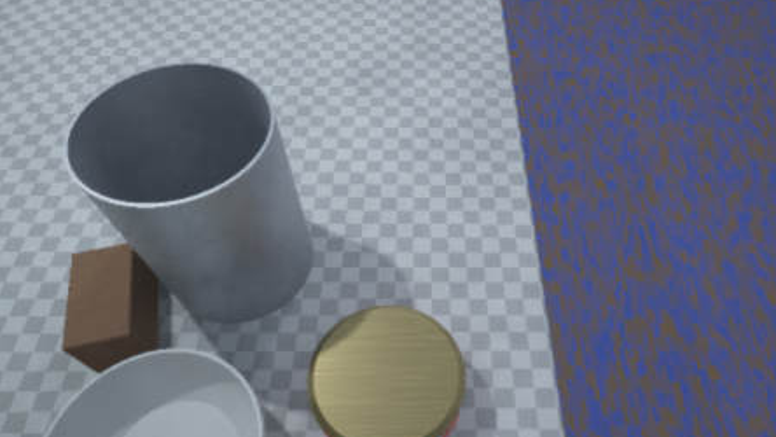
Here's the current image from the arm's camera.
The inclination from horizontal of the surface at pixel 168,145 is 90°.
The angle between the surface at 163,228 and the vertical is 0°.
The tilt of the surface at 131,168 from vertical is 0°.
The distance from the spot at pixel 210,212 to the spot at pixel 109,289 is 10.6 cm.
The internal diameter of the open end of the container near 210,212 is 9.3 cm.
